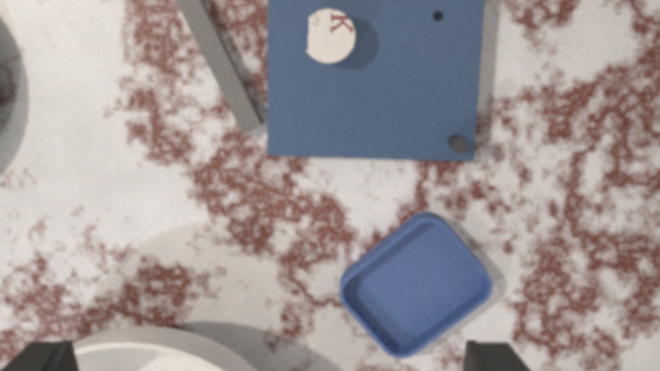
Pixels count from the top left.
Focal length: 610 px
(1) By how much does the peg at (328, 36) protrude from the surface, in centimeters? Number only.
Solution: 1.9
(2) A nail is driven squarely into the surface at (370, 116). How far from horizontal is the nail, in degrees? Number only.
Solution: 90
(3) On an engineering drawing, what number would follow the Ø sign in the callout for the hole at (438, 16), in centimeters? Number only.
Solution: 0.6
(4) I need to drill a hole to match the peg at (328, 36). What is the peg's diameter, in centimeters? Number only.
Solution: 3.0
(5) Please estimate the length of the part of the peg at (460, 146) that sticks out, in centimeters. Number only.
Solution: 2.1
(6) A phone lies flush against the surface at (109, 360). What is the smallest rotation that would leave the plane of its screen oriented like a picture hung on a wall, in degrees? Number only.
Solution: 52
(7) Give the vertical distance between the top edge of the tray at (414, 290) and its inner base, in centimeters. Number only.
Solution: 1.3
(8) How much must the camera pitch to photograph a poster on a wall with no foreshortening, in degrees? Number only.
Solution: 78
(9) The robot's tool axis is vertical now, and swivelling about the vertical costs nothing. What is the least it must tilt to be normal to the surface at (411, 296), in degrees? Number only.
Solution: 0
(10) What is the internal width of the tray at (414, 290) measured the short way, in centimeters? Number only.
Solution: 6.3
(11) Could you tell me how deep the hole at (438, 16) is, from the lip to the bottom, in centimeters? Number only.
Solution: 0.9
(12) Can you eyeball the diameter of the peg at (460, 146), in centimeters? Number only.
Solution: 0.9
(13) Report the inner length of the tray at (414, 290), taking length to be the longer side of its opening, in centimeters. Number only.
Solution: 7.9
